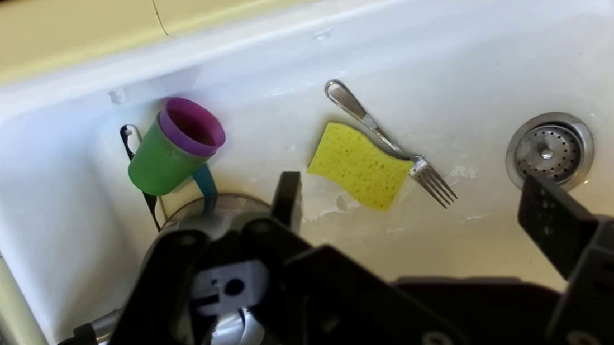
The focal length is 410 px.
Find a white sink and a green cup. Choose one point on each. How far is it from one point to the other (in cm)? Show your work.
White sink: pixel (447, 34), depth ≈ 47.5 cm
Green cup: pixel (161, 163), depth ≈ 44.7 cm
Offset across the image ≈ 35.2 cm
Depth offset = 47.5 − 44.7 = 2.8 cm
Straight-line distance = √(offset across the image² + depth offset²) = √(35.2² + 2.8²) = 35.3 cm
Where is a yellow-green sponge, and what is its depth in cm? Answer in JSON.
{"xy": [360, 166], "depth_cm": 49.7}
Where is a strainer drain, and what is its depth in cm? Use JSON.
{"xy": [551, 152], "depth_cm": 52.0}
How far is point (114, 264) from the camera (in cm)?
48.3
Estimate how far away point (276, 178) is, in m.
0.525
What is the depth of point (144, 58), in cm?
32.1
